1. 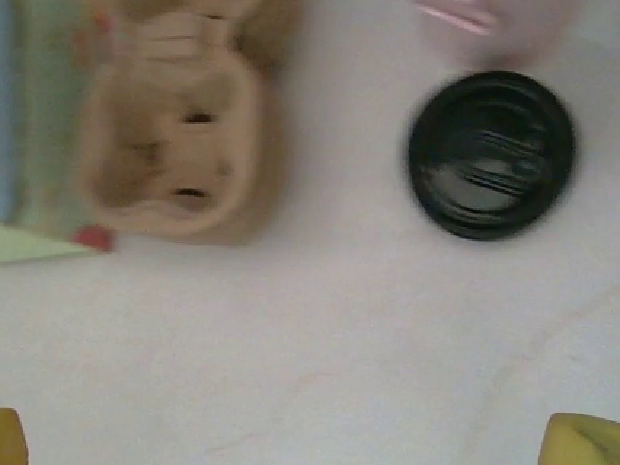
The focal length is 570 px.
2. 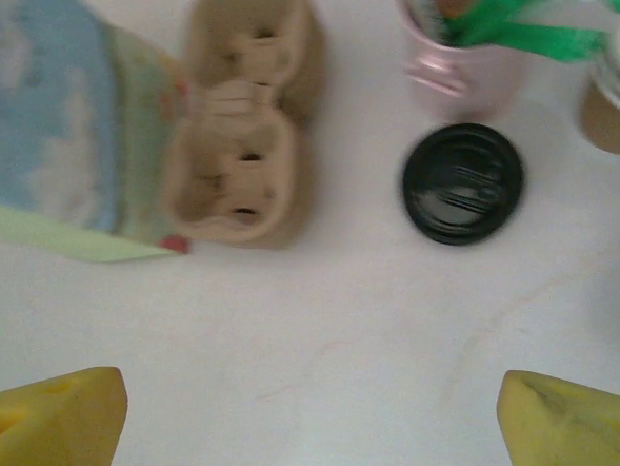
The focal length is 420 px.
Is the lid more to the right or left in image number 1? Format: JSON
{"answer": "right"}

